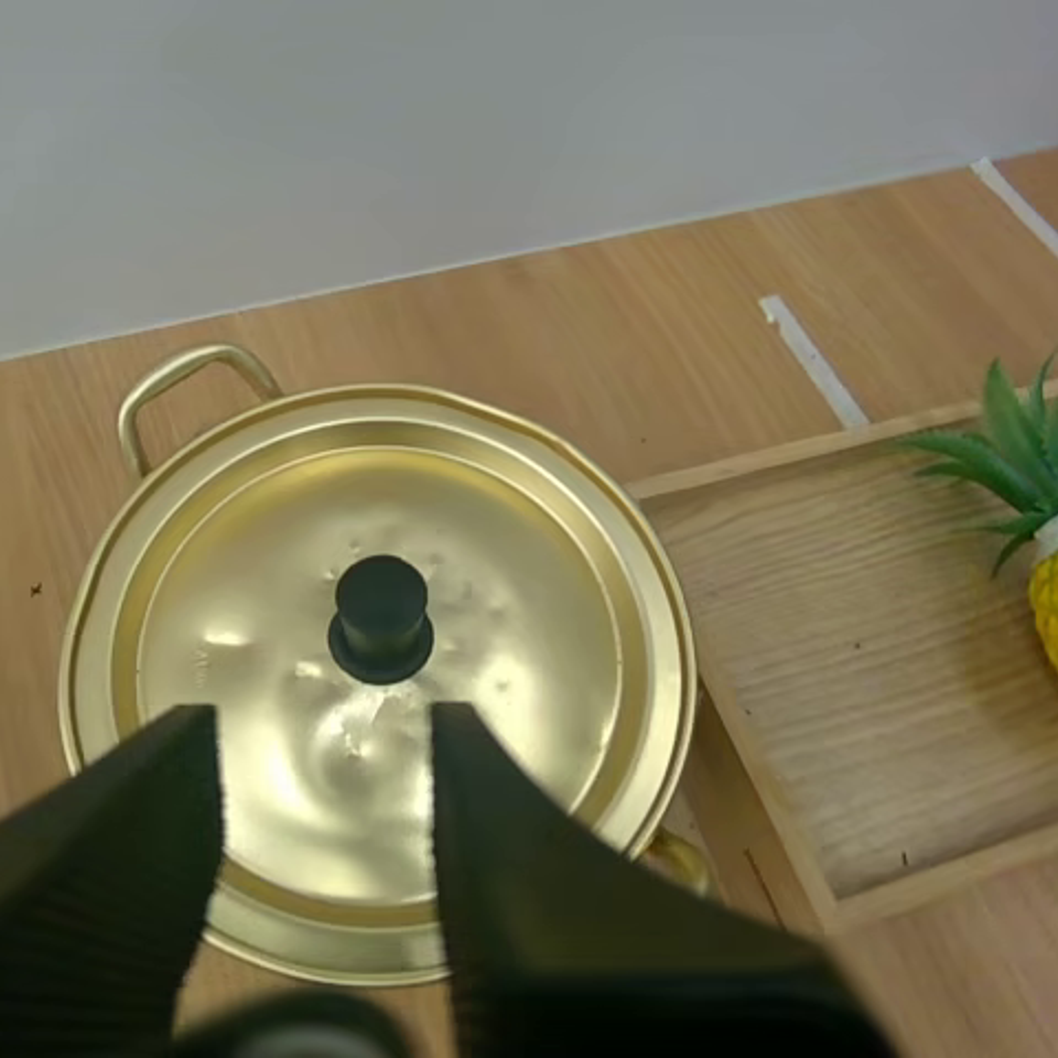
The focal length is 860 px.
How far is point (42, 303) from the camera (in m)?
0.352
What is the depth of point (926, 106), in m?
0.414
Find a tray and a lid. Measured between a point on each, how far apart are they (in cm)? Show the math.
Tray: at (909, 737), depth ≈ 28.9 cm
Lid: at (501, 596), depth ≈ 24.0 cm
Difference across the image ≈ 15.3 cm
Depth difference = 28.9 - 24.0 = 4.9 cm
Distance = √(difference across the image² + depth difference²) = √(15.3² + 4.9²) = 16.1 cm
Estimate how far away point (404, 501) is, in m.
0.256
